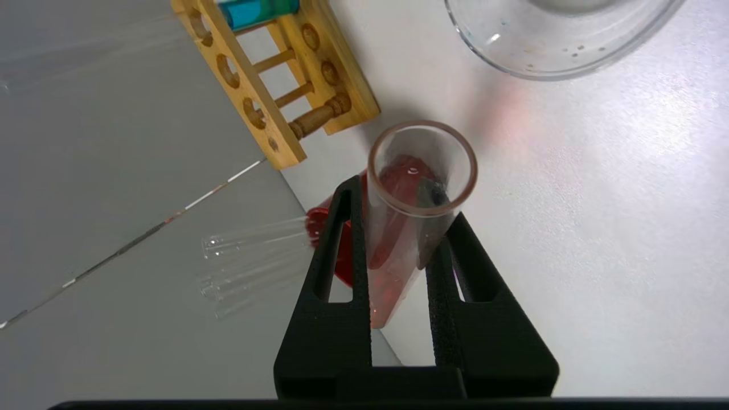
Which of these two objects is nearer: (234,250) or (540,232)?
(540,232)

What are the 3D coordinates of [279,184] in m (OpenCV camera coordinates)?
(-0.104, -0.023, 0.470)

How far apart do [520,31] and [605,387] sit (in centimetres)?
29.1

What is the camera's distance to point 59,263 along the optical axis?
33.4cm

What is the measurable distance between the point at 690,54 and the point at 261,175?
40.2 centimetres

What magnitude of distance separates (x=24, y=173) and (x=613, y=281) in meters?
0.474

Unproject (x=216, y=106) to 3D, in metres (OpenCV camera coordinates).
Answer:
(-0.168, -0.111, 0.425)

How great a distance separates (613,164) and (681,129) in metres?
0.034

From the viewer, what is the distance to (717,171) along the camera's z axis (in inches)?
6.51

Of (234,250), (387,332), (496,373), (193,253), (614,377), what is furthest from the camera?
(387,332)

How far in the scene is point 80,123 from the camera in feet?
1.138

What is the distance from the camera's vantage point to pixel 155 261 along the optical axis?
1.250 feet

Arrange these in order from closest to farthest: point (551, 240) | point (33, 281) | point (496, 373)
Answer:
point (496, 373)
point (551, 240)
point (33, 281)

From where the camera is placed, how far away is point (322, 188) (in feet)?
1.387

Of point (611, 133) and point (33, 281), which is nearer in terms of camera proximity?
point (611, 133)

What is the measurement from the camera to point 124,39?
14.62 inches

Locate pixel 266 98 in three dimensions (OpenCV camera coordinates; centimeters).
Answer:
(-5.9, -6.5, 22.9)

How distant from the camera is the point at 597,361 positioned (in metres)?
0.287

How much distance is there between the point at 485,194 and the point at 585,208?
6.6 centimetres

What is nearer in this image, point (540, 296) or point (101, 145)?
point (540, 296)

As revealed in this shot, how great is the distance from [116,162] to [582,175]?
0.402 m

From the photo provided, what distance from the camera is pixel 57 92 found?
337 mm

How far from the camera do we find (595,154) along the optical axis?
0.198 m
